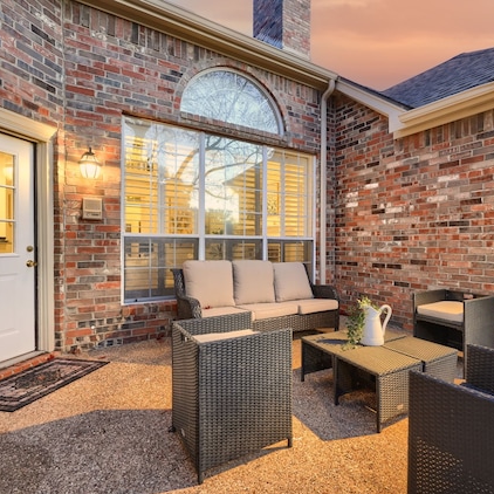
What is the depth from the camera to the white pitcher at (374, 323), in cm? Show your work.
Edge pixels: (369, 305), (369, 346)
Actual size across the line of sight ≈ 32.5 cm
Size in pixels = 346 - 305 = 41 px
Focal length ≈ 350 px
Distance from the camera = focal length * actual size / size in pixels = 350 * 32.5 / 41 = 277.4 cm
